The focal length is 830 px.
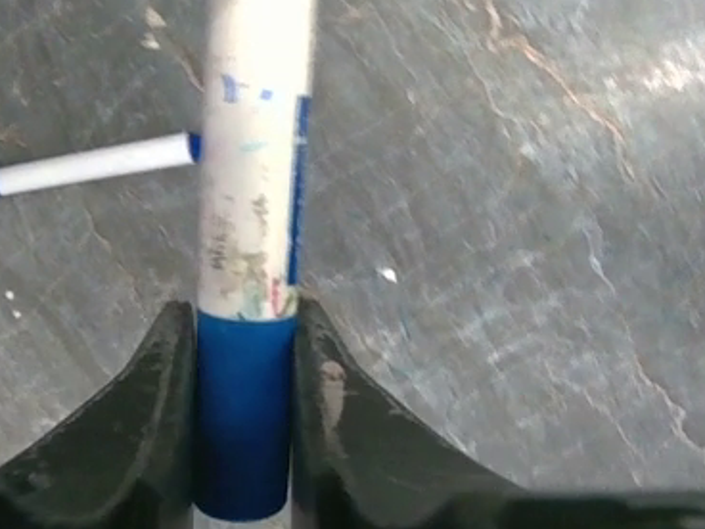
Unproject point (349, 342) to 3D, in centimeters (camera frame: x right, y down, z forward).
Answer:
(-0.2, 2.6, 28.4)

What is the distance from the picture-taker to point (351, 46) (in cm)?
24.9

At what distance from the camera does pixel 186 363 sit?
0.111 m

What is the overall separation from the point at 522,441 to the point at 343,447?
223 mm

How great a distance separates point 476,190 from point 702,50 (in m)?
0.075

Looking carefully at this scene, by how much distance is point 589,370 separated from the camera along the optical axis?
286mm

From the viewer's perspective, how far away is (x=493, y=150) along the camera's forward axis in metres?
0.260

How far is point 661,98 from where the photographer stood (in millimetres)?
254

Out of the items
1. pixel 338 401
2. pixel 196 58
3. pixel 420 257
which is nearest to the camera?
pixel 338 401

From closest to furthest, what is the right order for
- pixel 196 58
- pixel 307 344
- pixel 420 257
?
pixel 307 344 → pixel 196 58 → pixel 420 257

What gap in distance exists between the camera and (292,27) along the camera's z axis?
0.111 metres

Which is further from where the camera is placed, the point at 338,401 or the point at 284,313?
the point at 284,313

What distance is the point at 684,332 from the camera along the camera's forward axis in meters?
0.280

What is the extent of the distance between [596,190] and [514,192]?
2.5 centimetres

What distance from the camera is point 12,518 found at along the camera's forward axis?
3.8cm

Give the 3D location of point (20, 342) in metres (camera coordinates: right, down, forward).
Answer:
(-0.119, 0.028, 0.287)

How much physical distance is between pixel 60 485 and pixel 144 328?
0.218 m

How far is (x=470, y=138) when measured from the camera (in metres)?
0.259

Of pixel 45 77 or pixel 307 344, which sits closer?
pixel 307 344

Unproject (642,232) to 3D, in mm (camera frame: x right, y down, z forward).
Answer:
(89, -10, 269)

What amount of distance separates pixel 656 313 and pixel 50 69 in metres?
0.209

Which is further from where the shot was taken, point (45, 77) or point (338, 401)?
point (45, 77)

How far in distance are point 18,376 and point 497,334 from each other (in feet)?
0.557
